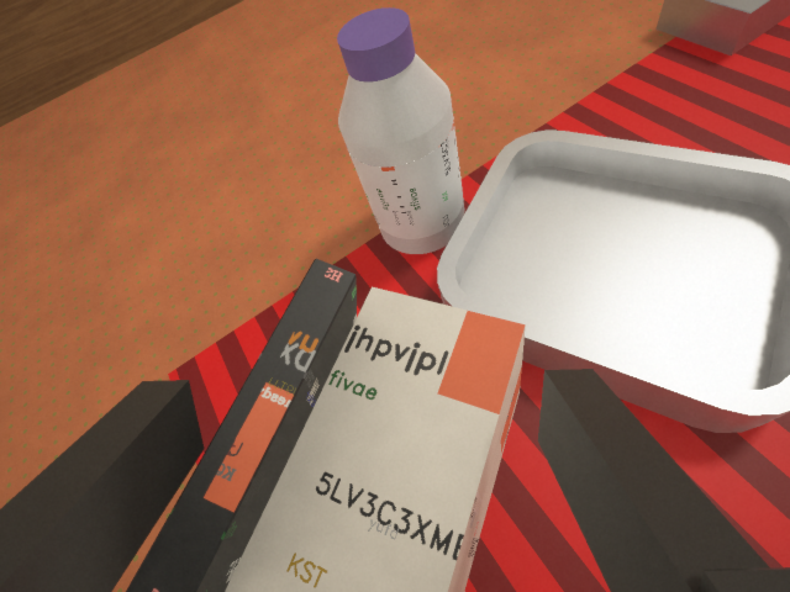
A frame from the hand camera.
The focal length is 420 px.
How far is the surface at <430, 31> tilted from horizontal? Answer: 0°
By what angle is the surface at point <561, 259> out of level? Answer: 0°
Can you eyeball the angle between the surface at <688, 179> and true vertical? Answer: 0°
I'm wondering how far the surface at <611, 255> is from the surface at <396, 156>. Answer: 12.0 centimeters
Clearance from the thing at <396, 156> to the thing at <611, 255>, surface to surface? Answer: 0.9 centimeters
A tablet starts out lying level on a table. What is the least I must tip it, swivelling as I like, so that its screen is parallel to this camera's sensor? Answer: 33°
